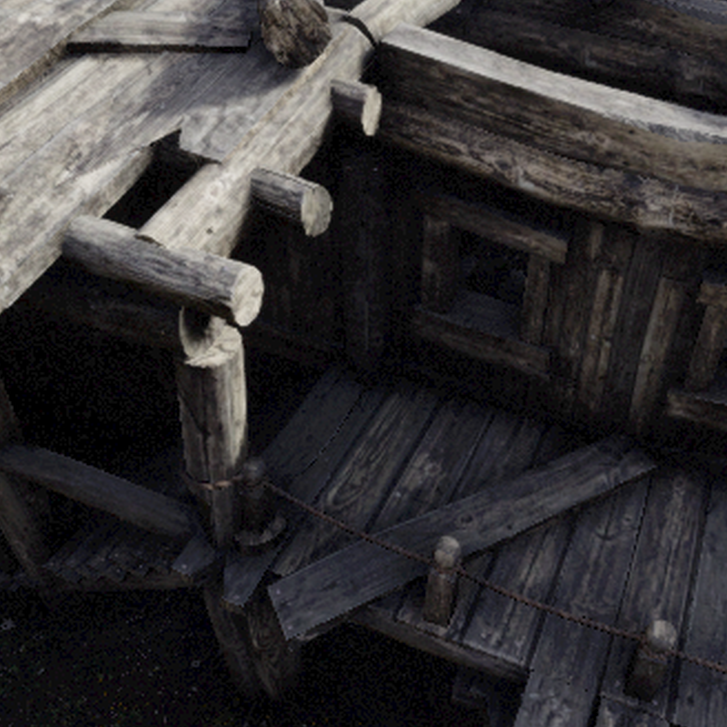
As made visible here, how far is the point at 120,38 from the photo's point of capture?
17.1 ft

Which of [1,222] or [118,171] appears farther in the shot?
[118,171]

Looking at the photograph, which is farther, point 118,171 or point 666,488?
point 666,488

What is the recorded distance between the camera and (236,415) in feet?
16.7

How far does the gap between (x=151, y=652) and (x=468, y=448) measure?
4.18 m

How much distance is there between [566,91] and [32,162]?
3.41 m

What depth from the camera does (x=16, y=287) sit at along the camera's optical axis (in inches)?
160

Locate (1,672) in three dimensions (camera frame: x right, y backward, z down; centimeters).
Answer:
(-345, -776, 305)

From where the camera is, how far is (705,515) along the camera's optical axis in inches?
227

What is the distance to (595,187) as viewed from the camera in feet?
16.2

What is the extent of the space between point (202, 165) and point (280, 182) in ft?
1.63

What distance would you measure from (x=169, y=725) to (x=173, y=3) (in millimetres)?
6566

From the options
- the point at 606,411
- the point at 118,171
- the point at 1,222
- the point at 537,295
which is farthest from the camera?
the point at 606,411

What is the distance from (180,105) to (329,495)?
3.17 meters

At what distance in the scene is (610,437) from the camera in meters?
6.23

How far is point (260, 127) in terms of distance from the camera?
4.66m

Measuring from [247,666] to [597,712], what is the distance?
350 cm

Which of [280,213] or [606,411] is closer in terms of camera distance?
[280,213]

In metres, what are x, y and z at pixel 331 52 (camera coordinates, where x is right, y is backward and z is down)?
(-0.18, -5.13, -2.20)

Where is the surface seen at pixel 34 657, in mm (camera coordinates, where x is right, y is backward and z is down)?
(-3263, -8028, 3021)

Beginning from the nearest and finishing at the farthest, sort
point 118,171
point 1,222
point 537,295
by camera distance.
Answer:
point 1,222 < point 118,171 < point 537,295

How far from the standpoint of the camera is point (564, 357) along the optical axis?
6116mm

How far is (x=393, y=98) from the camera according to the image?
5443 mm
